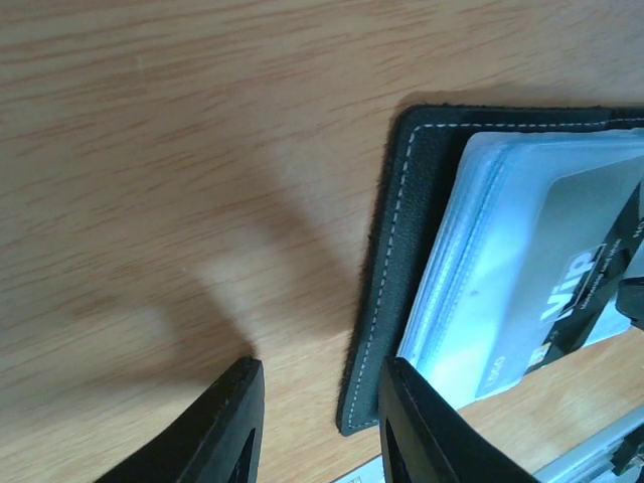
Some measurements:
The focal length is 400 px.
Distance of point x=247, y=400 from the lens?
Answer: approx. 0.081 m
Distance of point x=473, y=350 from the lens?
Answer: approx. 0.114 m
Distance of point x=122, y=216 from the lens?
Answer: approx. 0.064 m
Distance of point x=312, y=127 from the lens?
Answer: approx. 0.069 m
